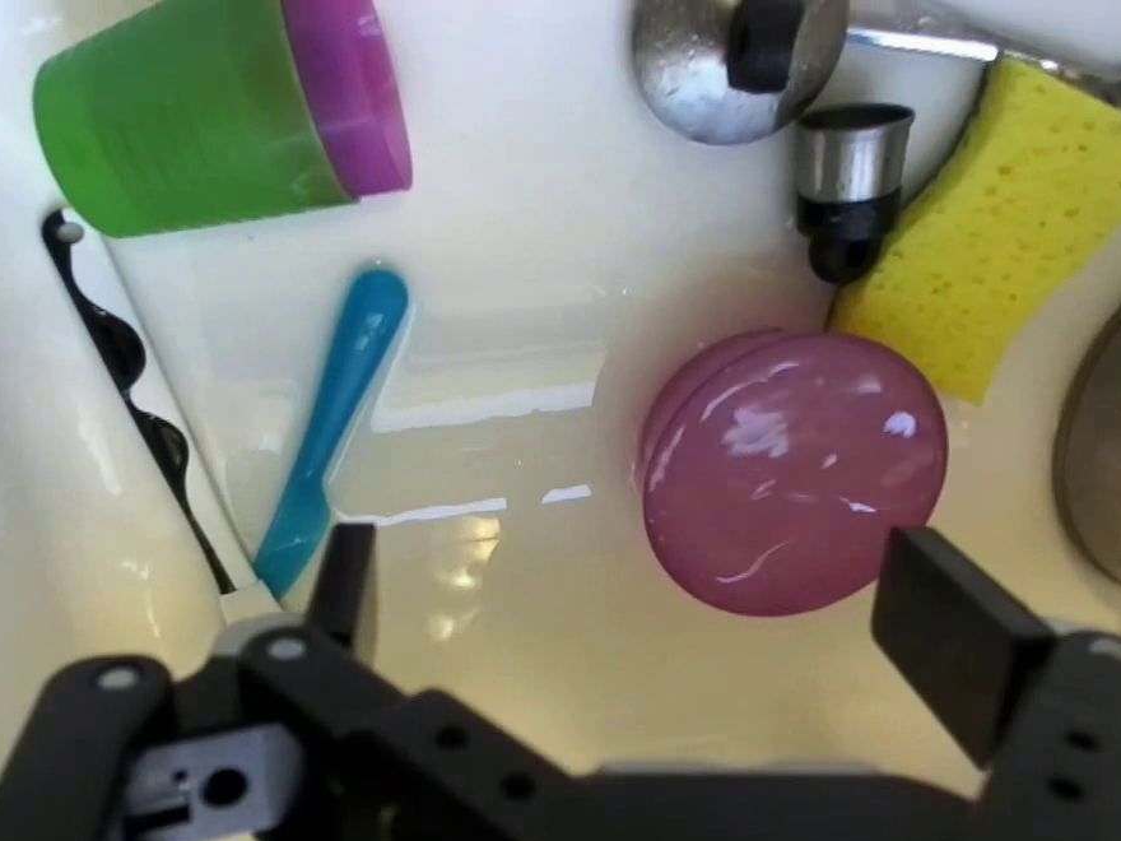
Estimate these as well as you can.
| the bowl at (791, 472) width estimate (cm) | 12.1 |
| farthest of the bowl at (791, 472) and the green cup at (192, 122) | bowl |
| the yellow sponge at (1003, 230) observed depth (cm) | 35.3 |
